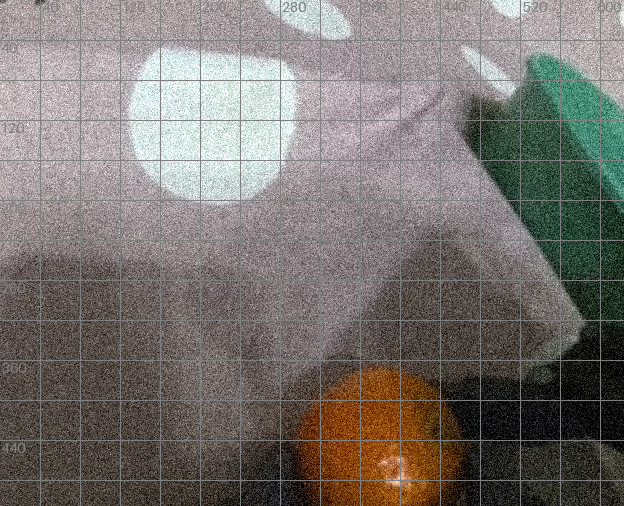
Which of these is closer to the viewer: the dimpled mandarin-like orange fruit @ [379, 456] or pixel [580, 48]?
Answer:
dimpled mandarin-like orange fruit @ [379, 456]
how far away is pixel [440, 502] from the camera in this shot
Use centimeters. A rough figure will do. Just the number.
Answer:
10
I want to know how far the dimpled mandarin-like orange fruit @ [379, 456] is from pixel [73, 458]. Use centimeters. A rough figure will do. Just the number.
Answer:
7
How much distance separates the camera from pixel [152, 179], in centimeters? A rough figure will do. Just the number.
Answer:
16
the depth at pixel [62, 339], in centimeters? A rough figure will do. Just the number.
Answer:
12
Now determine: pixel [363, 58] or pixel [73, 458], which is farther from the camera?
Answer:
pixel [363, 58]
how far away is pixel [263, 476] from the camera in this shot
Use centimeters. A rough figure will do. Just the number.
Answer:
10
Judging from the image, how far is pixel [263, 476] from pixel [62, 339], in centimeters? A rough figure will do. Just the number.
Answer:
6
